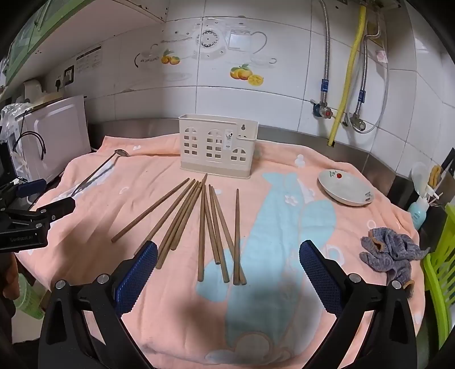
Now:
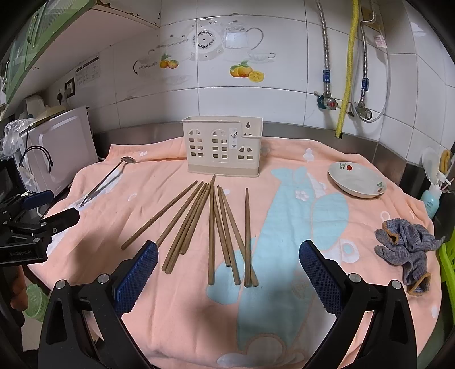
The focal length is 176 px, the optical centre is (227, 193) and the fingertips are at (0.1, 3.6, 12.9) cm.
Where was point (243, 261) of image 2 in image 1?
[232, 260]
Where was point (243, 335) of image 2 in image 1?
[232, 332]
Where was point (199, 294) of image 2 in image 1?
[188, 290]
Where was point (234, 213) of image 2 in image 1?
[224, 212]
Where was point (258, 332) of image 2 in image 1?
[246, 330]
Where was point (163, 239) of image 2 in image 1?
[154, 234]
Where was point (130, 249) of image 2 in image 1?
[120, 243]
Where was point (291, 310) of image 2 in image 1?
[278, 310]
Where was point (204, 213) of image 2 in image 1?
[195, 211]
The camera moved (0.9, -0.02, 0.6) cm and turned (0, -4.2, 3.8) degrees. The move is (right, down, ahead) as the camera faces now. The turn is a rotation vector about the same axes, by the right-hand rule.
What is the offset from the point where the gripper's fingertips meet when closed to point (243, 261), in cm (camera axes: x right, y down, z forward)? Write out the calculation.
In image 1: (232, 260)
Lens distortion: small
Without the rotation = (232, 260) rotated by (0, 4.2, -3.8) degrees = (249, 259)
Parallax in x = 249 - 243 = 6 px, too small to triangulate
Depth by eye ≈ 23.8 cm
Right of the camera ≈ 2.4 cm
Down from the camera ≈ 9.8 cm
From the fingertips = (right, down, depth) - fingertips = (2.4, 9.8, 23.8) - (0.1, 3.6, 12.9) = (2.3, 6.2, 10.9) cm
Is that point where the fingertips would close? no
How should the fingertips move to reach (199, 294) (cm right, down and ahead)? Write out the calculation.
In image 1: (188, 290)
Lens distortion: too large to triangulate
Depth by eye ≈ 19.4 cm
Right of the camera ≈ -3.5 cm
Down from the camera ≈ 12.9 cm
From the fingertips = (right, down, depth) - fingertips = (-3.5, 12.9, 19.4) - (0.1, 3.6, 12.9) = (-3.6, 9.3, 6.5) cm
Is that point where the fingertips would close? no
